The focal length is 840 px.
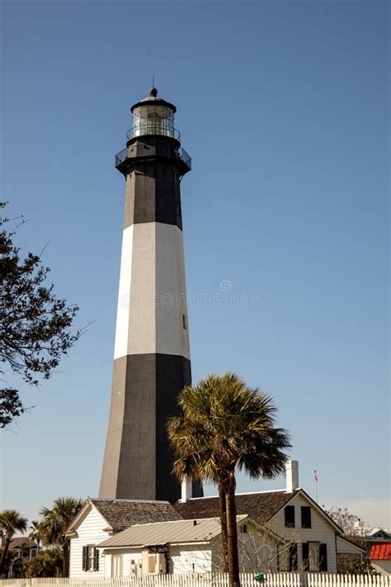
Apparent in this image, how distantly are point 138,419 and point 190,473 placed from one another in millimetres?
15761

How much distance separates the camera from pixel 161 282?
152ft

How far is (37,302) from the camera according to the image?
63.7ft

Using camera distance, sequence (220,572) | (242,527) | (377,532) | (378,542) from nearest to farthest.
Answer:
(220,572)
(242,527)
(378,542)
(377,532)

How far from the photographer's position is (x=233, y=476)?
26984 millimetres

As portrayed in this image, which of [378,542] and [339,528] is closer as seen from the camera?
[339,528]

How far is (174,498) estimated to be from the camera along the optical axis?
43.4m

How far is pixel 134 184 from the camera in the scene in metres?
48.7

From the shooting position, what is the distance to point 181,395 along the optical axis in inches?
1150

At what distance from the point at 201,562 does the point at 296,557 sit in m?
6.26

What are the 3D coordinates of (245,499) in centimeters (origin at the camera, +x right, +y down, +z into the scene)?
(233, 961, 3919)

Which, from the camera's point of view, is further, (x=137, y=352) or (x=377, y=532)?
(x=377, y=532)

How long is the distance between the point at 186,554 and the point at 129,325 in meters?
16.0

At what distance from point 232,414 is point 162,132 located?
1047 inches

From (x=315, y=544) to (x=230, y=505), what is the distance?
44.4ft

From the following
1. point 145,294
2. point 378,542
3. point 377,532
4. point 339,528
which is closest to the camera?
point 339,528

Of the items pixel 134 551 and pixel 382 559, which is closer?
pixel 134 551

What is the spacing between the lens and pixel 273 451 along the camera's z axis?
91.7 ft

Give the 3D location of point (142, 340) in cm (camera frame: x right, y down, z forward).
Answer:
(-287, 253, 4534)

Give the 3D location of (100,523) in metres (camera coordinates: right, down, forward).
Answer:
(-4.34, 10.44, 38.28)

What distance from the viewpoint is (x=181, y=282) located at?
47562 mm

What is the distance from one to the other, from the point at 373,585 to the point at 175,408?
22811 millimetres

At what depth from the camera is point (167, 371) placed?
45.0 metres
